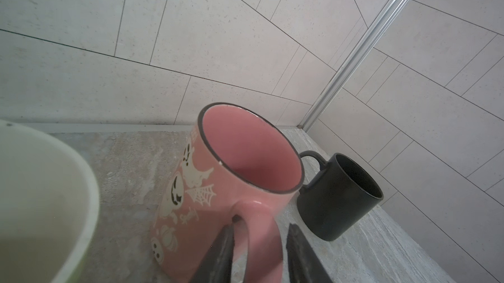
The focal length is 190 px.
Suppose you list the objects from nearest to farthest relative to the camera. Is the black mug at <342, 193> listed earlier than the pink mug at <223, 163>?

No

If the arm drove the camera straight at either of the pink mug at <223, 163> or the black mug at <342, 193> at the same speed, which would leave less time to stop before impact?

The pink mug

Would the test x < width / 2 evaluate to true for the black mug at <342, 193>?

No

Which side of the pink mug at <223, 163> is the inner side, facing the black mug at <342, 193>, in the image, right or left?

Right

